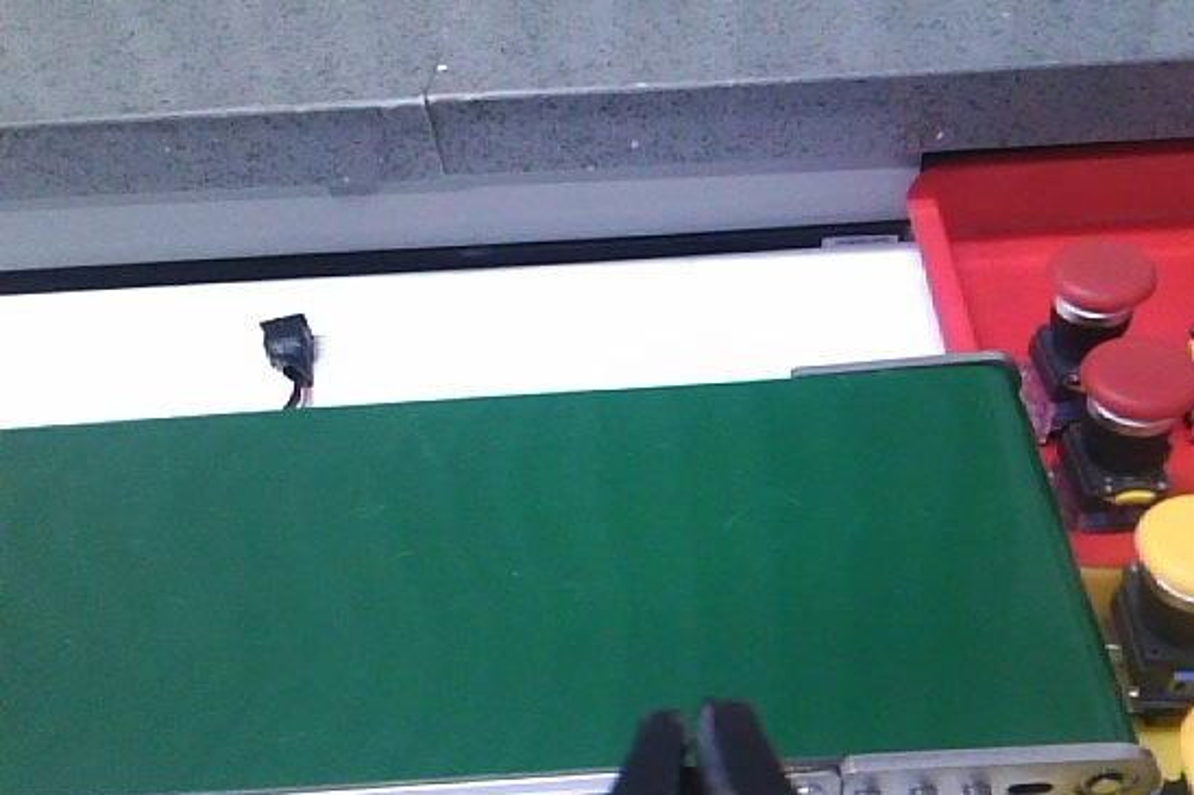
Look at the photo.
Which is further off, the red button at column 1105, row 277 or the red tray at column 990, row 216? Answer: Looks like the red tray.
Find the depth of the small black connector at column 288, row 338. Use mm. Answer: It's about 500 millimetres away.
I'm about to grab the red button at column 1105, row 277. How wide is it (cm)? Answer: About 3.7 centimetres, judging by the image.
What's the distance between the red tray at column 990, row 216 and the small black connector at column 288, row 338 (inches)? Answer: ~13.3 inches
